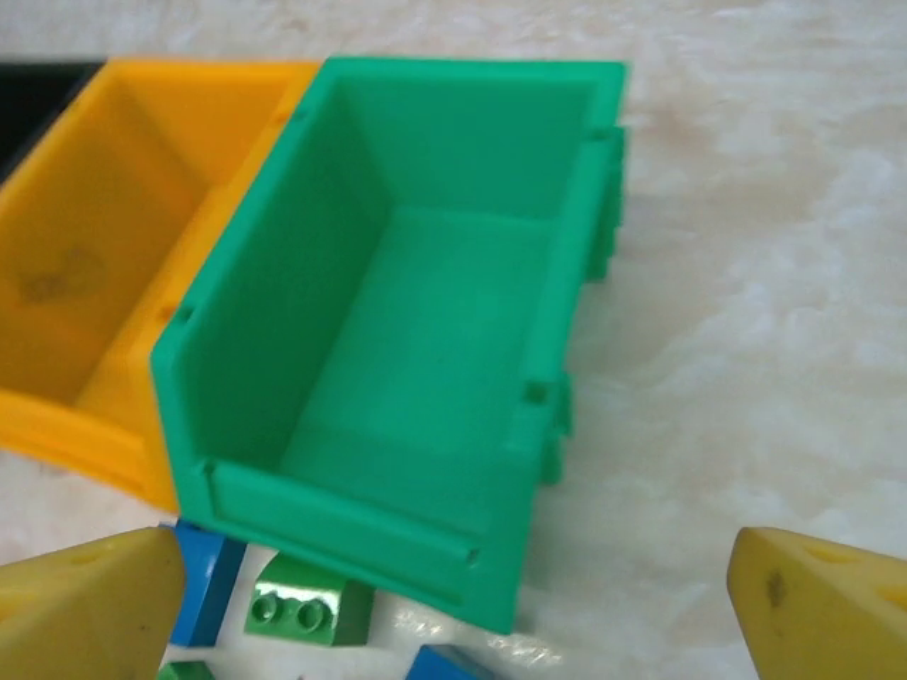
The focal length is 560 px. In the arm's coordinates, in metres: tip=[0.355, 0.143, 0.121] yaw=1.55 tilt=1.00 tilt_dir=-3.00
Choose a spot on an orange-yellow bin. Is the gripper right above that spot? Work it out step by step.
Orange-yellow bin: pixel (85, 255)
Spot straight below the gripper: (519, 601)
Error right in the picture ≈ -0.192 m
Error up in the picture ≈ 0.151 m
Picture right, in the arm's axes = (cos(yaw), sin(yaw)) = (cos(1.55), sin(1.55)) = (0.021, 1.000)
Picture up, in the arm's axes = (-sin(yaw), cos(yaw)) = (-1.000, 0.021)
Move = error right × picture right + error up × picture up = -0.192 × (0.021, 1.000) + 0.151 × (-1.000, 0.021) = (-0.155, -0.189) m
Goal = tip + move = (0.355, 0.143) + (-0.155, -0.189) = (0.200, -0.046) m
Length of the move = √((-0.155)² + (-0.189)²) = 0.244 m
Lined up (within 0.02 m)? 0.244 ≥ 0.02, so no
